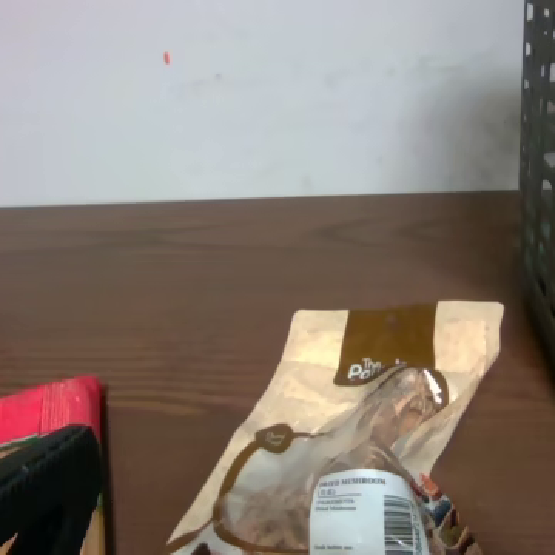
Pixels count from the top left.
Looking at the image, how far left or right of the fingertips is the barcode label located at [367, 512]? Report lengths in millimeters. 14 millimeters to the right
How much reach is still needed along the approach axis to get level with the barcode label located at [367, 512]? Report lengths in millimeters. 72 millimeters
